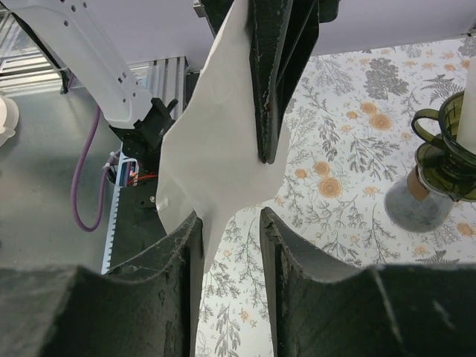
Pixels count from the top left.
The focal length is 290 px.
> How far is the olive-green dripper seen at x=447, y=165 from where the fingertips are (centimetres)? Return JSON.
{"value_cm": 32.9}
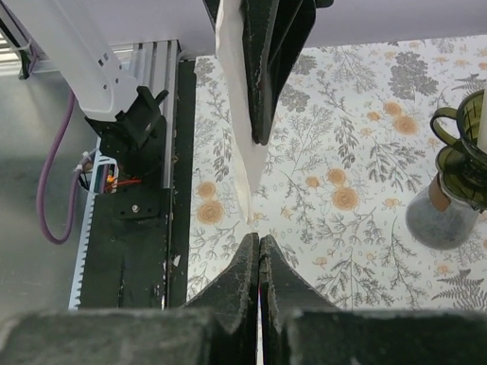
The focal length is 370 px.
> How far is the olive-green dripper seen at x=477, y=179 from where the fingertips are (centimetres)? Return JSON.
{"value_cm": 34.8}
